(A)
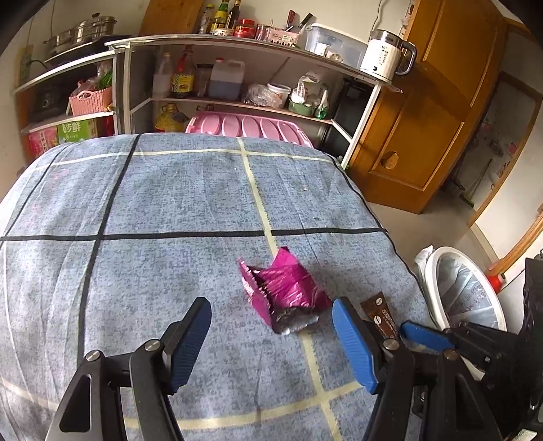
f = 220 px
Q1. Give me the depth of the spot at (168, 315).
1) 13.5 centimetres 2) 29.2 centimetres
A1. 1

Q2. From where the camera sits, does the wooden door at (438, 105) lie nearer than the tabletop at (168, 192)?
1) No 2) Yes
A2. 1

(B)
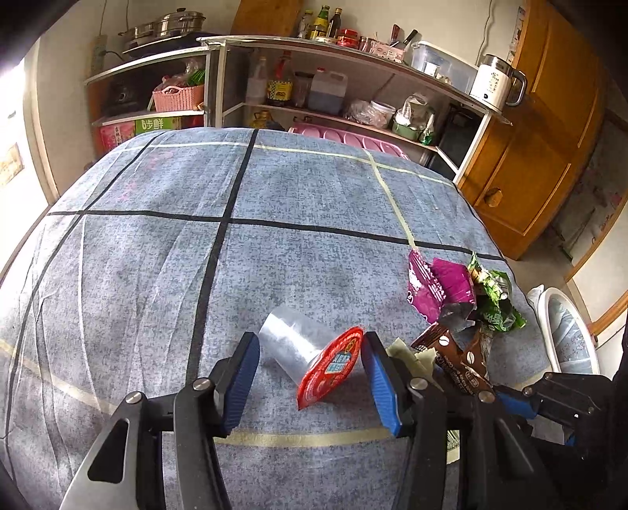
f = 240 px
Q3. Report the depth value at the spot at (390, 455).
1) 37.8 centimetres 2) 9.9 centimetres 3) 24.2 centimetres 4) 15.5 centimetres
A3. 2

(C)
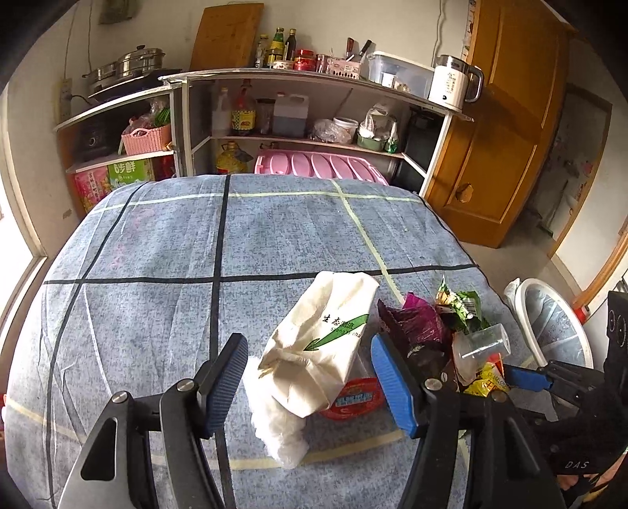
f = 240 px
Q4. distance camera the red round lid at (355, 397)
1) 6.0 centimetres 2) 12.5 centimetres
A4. 2

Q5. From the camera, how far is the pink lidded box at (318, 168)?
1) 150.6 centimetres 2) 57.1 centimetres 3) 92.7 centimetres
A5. 3

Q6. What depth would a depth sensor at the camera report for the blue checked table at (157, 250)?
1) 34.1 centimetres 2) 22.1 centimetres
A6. 2

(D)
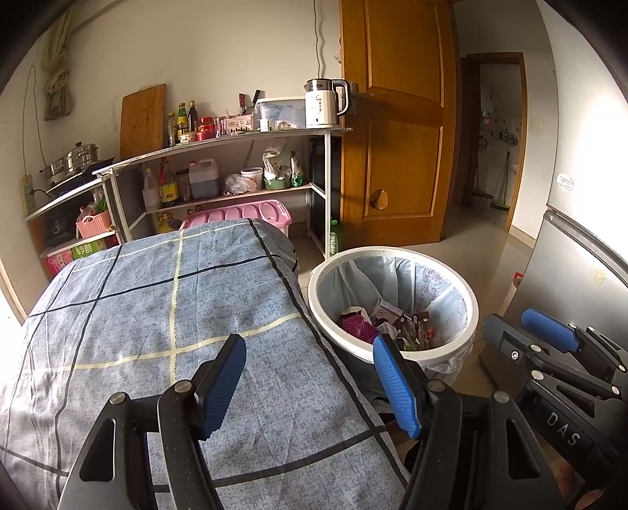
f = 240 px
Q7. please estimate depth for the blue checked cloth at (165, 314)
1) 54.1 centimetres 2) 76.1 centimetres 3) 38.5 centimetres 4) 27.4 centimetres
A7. 4

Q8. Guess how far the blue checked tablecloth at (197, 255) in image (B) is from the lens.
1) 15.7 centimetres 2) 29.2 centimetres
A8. 1

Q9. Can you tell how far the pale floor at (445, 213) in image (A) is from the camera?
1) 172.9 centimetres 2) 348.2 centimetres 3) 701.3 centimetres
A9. 1

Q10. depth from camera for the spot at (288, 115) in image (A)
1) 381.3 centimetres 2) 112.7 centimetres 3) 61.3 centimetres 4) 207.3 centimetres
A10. 2

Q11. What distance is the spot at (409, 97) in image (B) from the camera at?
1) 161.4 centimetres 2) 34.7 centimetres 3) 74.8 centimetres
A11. 3

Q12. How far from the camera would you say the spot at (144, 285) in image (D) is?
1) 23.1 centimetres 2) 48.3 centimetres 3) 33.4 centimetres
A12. 3

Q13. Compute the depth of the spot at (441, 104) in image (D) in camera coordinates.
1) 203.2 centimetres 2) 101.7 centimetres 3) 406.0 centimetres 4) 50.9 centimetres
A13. 2

